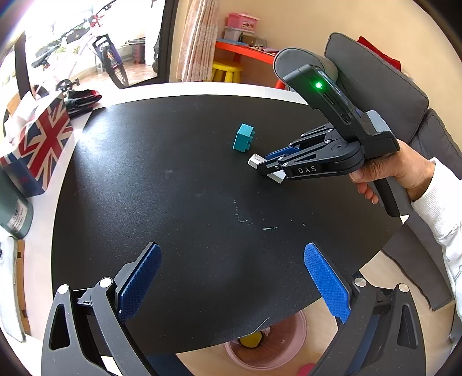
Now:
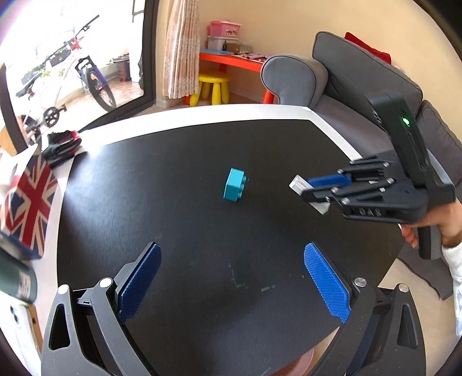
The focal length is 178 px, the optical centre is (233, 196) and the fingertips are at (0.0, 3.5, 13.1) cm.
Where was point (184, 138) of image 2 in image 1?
[198, 103]
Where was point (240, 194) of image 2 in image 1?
[248, 146]
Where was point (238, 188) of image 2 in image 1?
[247, 138]
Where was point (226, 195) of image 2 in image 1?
[236, 146]
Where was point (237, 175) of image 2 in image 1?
[247, 129]
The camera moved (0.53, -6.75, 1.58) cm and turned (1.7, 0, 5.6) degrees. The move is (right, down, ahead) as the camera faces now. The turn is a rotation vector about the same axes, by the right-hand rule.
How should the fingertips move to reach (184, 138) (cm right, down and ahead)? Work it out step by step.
Match in image 1: (198, 103)
Lens distortion: too large to triangulate
Depth ~ 33.0 cm
Right of the camera ~ -9.8 cm
Down from the camera ~ -11.4 cm
From the fingertips = (right, down, depth) - fingertips = (-9.8, -11.4, 33.0) - (0.0, 3.5, 13.1) = (-9.8, -14.9, 19.9) cm
Between the fingers? no
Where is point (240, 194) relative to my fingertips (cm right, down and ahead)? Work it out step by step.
Match in image 1: (248, 146)
Lens distortion: small
Without the rotation = (248, 146) rotated by (-1.7, 0, -5.6) degrees = (243, 150)
Disparity in y = 150 - 194 = -44 px
Pixels from centre = 150 - 196 = -46 px
Depth = (focal length * move down - pixels from centre * move ahead) / disparity = (178 * (-6.75) - (-46) * 1.58) / (-44) = (-1201.5 - (-72.68)) / (-44) = -1128.82 / (-44) = 25.7 cm
Right of the camera = (x - centre x) * depth / focal length = (240 - 233) * 25.7 / 178 = 1.0 cm
Down from the camera = (y - centre y) * depth / focal length = (194 - 196) * 25.7 / 178 = -0.3 cm
From the fingertips = (right, down, depth) - fingertips = (1.0, -0.3, 25.7) - (0.0, 3.5, 13.1) = (1.0, -3.8, 12.6) cm
Between the fingers? no
